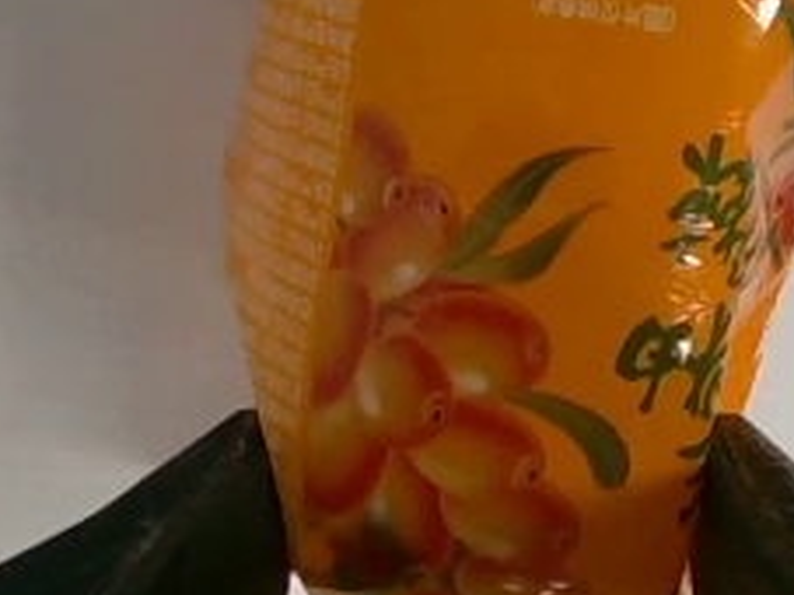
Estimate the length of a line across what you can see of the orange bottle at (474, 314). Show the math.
Actual size ≈ 5.2 cm
Edge pixels: (228, 232), (739, 403)
Size in the image = √((739 − 228)² + (403 − 232)²) = 539 px
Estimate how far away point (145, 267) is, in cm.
19.8
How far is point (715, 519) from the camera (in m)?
0.124
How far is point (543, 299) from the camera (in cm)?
11.7
